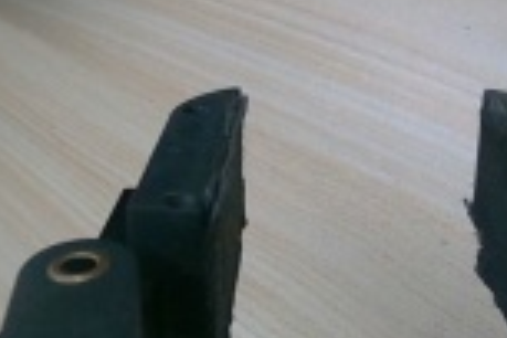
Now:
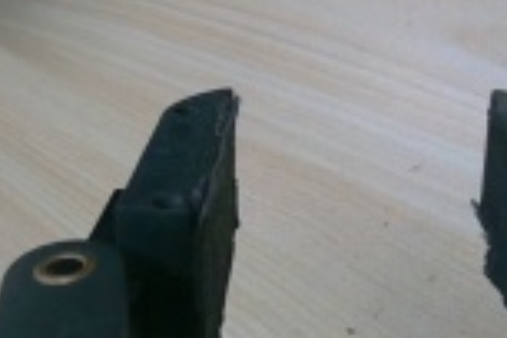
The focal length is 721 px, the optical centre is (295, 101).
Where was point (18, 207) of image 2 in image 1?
[46, 201]
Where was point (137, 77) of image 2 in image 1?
[173, 70]
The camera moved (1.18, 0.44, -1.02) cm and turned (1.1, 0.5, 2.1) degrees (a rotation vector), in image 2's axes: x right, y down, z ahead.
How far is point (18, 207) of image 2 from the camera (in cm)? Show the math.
Same point in image 1: (46, 201)
Lens distortion: small
Corrected for the turn = (46, 201) rotated by (-1.1, -0.5, -2.1) degrees = (42, 225)
Shift in x = 42 - 18 = 24 px
Pixels from centre = 42 - 295 = -253 px
Depth = (focal length * move right - pixels from centre * move ahead) / shift = (721 * 1.18 - (-253) * (-1.02)) / 24 = (850.78 - 258.06) / 24 = 592.72 / 24 = 24.7 cm
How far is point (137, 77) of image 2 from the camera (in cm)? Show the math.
Same point in image 1: (173, 70)
Lens distortion: small
Corrected for the turn = (173, 70) rotated by (-1.1, -0.5, -2.1) degrees = (166, 88)
Shift in x = 166 - 137 = 29 px
Pixels from centre = 166 - 295 = -129 px
Depth = (focal length * move right - pixels from centre * move ahead) / shift = (721 * 1.18 - (-129) * (-1.02)) / 29 = (850.78 - 131.58) / 29 = 719.2 / 29 = 24.8 cm
